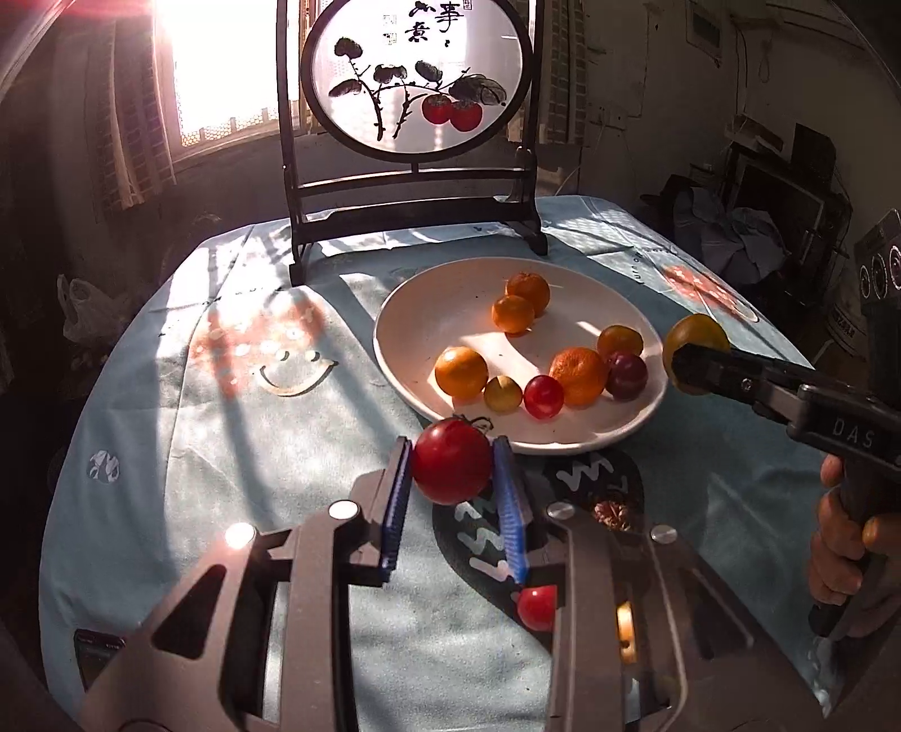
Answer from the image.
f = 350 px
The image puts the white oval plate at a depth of 0.345 meters.
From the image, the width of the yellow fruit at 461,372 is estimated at 0.038 meters.
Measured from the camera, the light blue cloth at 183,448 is 0.210 meters away.
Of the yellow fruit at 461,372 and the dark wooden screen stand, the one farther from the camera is the dark wooden screen stand.
